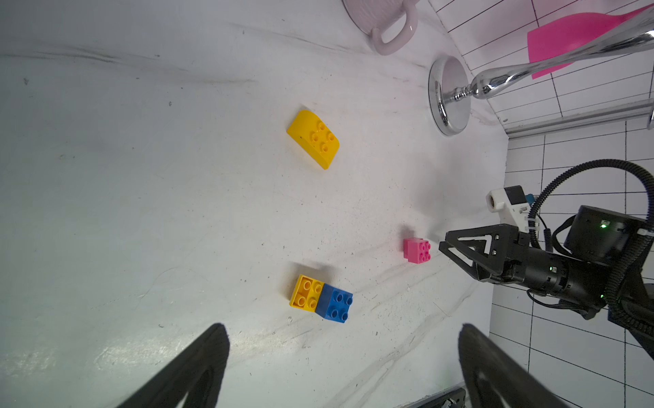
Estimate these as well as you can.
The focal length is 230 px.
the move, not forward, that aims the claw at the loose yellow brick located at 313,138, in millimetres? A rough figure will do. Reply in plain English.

28 mm left and 33 mm up, then it's aligned.

